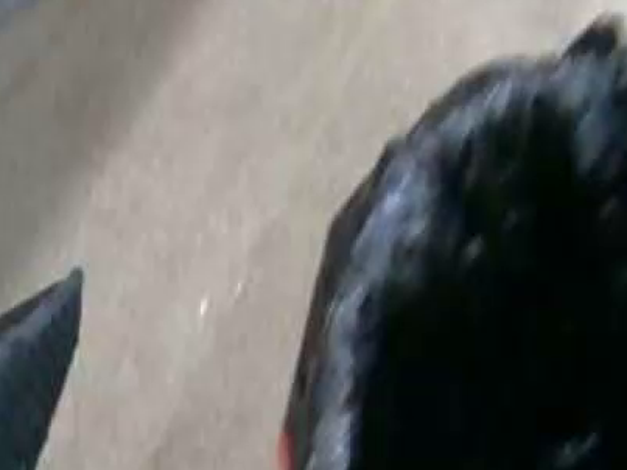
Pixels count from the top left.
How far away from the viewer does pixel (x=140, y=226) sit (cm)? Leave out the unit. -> 53.3
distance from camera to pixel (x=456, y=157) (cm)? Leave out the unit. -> 23.1
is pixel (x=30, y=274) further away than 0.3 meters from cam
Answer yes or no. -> Yes
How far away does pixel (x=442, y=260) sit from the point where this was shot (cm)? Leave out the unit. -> 24.5
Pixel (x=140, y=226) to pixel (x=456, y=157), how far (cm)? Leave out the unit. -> 34.3
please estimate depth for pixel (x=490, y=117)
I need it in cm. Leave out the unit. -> 23.8
